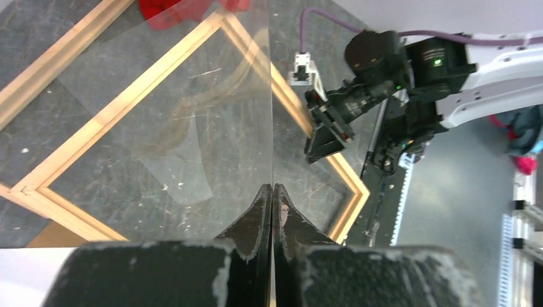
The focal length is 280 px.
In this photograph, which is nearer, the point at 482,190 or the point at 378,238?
the point at 378,238

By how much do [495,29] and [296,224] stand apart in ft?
2.781

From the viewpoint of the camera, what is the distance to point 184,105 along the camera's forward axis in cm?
48.5

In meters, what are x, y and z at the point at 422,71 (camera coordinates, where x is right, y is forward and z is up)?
(0.205, 0.383, 0.116)

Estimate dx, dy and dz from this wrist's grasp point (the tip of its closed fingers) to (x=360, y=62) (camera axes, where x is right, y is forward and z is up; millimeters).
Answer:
(116, 221, 142)

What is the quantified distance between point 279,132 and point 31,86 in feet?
1.348

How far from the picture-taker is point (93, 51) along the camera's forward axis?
1.540ft

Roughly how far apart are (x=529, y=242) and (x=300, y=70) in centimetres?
81.2

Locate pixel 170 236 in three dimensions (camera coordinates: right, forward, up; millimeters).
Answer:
(-172, 448, -134)

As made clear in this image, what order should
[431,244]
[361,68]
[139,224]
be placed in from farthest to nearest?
1. [431,244]
2. [139,224]
3. [361,68]

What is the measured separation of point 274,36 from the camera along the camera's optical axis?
0.619 meters

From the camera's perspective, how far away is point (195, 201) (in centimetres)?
47.5

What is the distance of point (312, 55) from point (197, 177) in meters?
0.389

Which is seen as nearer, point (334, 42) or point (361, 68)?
point (361, 68)

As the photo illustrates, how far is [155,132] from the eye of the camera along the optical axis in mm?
463

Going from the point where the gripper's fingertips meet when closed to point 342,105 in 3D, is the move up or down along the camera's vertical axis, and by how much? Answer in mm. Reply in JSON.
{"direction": "up", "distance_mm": 96}

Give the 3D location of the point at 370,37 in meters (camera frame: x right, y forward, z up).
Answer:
(0.126, 0.365, 0.155)

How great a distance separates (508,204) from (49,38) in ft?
3.722

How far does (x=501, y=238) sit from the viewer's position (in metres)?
0.736

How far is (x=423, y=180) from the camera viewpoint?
681 millimetres

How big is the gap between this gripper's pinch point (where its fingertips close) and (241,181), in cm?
36.6

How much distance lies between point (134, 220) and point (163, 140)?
138mm

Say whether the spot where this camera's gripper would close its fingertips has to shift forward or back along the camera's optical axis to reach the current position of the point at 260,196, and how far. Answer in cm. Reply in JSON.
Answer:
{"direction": "back", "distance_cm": 3.1}

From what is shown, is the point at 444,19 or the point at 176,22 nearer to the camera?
the point at 176,22

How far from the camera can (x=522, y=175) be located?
2.716 ft

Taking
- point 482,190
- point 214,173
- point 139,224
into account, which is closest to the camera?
point 139,224

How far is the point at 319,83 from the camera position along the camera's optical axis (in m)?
0.434
